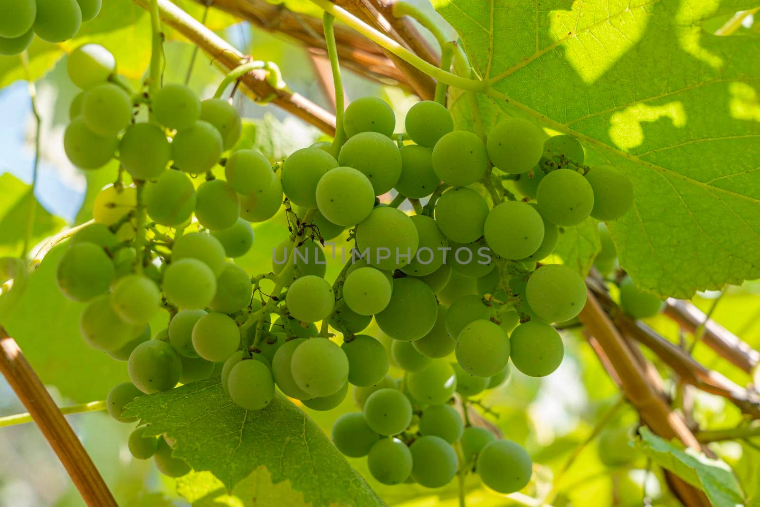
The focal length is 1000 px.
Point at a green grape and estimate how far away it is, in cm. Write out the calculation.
Position in the image: (409, 311)
Endpoints: (394, 338), (423, 282)
Size in the image = sqrt((423 - 394)^2 + (338 - 282)^2) = 63 px
True size ≈ 1.5 cm
Depth = focal length * true size / size in the image = 1000 * 1.5 / 63 = 23.8 cm
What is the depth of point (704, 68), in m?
0.249
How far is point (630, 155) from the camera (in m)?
0.262
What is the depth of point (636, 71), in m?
0.251
